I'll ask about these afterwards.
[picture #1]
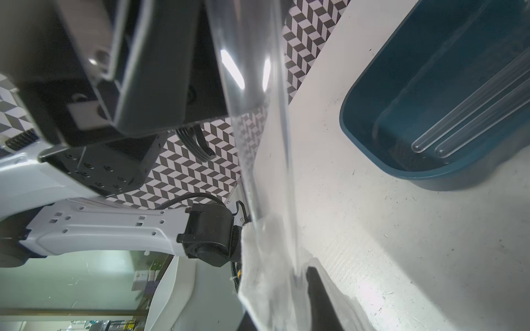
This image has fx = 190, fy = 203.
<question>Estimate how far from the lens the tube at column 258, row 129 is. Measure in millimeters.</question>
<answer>95 mm</answer>
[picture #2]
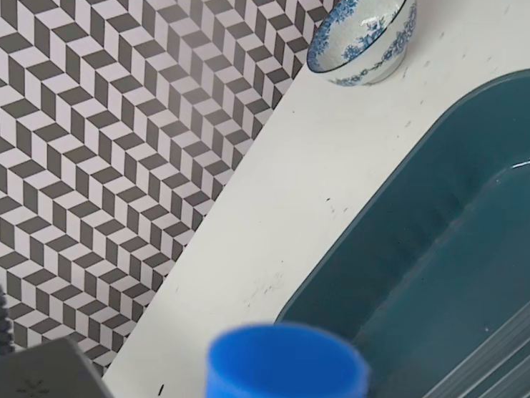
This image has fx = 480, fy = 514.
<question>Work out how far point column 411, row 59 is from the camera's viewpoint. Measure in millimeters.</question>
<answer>516 mm</answer>
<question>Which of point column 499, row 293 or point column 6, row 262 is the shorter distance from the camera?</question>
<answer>point column 499, row 293</answer>
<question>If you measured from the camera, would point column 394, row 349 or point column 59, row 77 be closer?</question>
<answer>point column 394, row 349</answer>
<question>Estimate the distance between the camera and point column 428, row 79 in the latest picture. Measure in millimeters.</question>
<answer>482 mm</answer>
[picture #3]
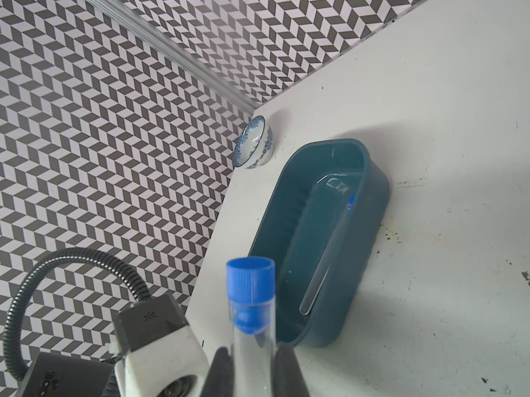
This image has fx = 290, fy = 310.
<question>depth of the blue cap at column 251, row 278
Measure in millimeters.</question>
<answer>81 mm</answer>
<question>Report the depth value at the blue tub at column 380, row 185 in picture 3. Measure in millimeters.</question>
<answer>332 mm</answer>
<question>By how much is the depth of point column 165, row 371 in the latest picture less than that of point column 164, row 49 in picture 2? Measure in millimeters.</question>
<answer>490 mm</answer>
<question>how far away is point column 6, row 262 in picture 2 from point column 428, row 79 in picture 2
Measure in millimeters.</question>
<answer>486 mm</answer>
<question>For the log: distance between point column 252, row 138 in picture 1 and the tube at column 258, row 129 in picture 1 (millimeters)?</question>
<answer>5 mm</answer>
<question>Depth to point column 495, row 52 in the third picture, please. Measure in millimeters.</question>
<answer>326 mm</answer>
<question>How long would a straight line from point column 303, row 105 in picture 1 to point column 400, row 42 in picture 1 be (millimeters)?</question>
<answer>347 mm</answer>
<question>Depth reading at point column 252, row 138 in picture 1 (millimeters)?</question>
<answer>96 mm</answer>
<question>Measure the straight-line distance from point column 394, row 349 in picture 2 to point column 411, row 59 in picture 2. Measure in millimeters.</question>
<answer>295 mm</answer>
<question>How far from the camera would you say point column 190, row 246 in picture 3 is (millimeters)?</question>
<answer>722 mm</answer>
